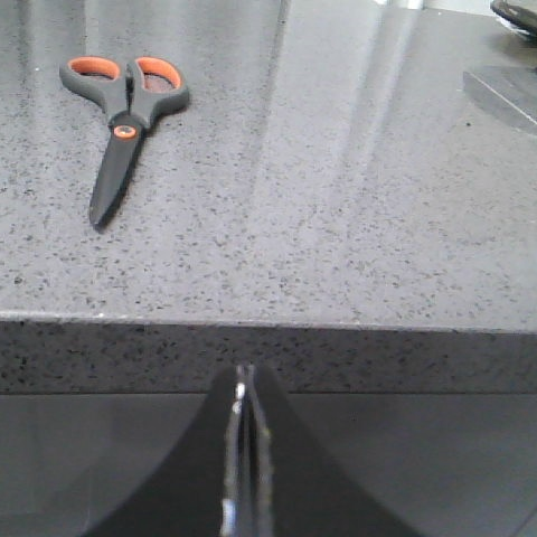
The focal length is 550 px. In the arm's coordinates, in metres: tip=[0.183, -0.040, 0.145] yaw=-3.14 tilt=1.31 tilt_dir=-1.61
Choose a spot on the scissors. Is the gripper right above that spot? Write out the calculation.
Scissors: at (124, 105)
Where the gripper would land: (229, 512)
Gap right in the picture ≈ -0.062 m
Gap up in the picture ≈ 0.227 m
Picture right, in the arm's axes = (cos(yaw), sin(yaw)) = (cos(-3.14), sin(-3.14)) = (-1.000, -0.002)
Picture up, in the arm's axes = (-sin(yaw), cos(yaw)) = (0.002, -1.000)
Move = gap right × picture right + gap up × picture up = -0.062 × (-1.000, -0.002) + 0.227 × (0.002, -1.000) = (0.062, -0.227) m
New position = tip + move = (0.183, -0.040) + (0.062, -0.227) = (0.245, -0.267) m
Distance to move = √(0.062² + (-0.227)²) = 0.235 m
Lined up (within 0.02 m)? 0.235 ≥ 0.02, so no
